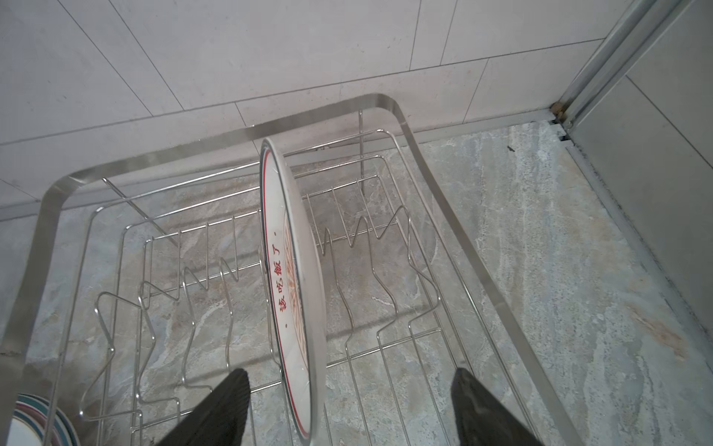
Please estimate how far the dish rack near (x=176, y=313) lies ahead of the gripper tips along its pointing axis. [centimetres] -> 15.2 cm
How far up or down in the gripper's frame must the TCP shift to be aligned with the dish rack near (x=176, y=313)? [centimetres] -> Down by 10.2 cm
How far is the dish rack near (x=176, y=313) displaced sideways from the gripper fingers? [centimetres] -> Left by 17.9 cm
